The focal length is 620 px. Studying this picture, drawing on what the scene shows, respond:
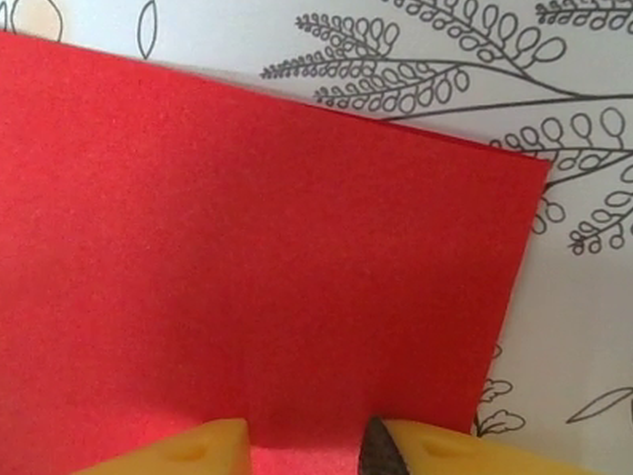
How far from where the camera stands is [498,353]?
8.2 cm

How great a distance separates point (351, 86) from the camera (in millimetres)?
77

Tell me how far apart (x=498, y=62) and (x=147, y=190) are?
0.05 metres

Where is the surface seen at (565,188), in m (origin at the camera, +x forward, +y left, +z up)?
(0.073, -0.029, 0.006)

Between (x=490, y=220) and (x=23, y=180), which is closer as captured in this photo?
(x=490, y=220)

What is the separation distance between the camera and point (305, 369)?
0.09 metres

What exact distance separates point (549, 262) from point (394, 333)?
22 mm

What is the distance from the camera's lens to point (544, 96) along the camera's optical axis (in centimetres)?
7.0

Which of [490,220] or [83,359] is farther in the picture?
[83,359]

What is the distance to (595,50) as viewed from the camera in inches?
2.64

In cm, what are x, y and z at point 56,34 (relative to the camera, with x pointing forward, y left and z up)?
(8.8, 3.8, 2.9)

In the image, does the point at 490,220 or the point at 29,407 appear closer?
the point at 490,220

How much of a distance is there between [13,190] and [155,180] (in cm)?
2.7

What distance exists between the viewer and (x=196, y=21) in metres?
0.08

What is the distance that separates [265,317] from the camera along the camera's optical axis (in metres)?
0.09

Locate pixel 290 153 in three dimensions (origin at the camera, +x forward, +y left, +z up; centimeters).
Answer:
(8.1, 0.3, 1.1)

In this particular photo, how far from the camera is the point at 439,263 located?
0.08m

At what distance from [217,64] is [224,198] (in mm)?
18

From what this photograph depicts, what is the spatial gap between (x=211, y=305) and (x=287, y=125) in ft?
0.10

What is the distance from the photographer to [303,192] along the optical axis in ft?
0.27
